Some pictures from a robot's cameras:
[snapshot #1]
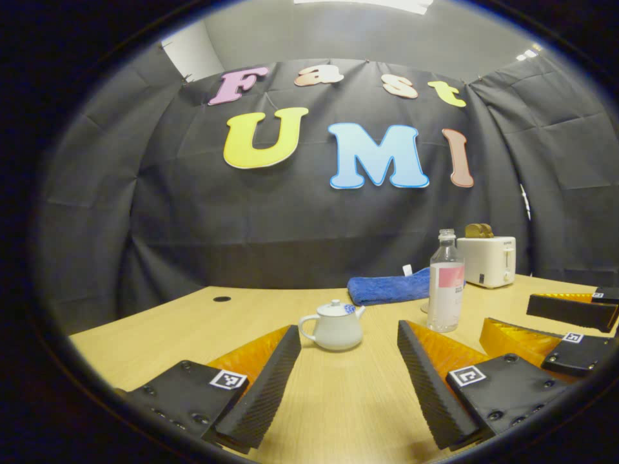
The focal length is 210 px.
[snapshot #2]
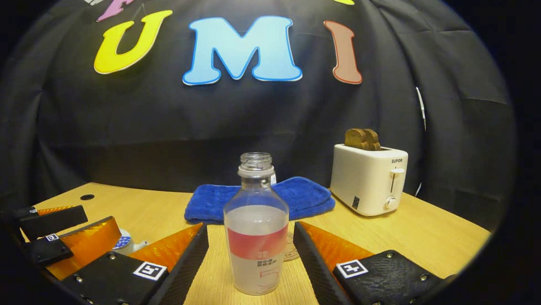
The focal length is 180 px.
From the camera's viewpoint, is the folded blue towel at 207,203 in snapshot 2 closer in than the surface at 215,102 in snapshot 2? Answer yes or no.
yes
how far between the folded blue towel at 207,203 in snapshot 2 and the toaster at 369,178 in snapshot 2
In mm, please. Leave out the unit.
343
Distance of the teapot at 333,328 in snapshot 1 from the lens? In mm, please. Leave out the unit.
286
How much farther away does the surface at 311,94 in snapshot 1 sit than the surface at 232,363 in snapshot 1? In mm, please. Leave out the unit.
691
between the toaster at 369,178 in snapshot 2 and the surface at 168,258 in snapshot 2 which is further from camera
toaster at 369,178 in snapshot 2
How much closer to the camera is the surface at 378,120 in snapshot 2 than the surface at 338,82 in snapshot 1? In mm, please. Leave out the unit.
207
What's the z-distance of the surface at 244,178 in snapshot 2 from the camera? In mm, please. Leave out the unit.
137
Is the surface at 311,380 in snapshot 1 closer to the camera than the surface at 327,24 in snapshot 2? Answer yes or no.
yes
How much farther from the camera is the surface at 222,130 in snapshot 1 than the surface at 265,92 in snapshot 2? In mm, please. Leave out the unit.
319
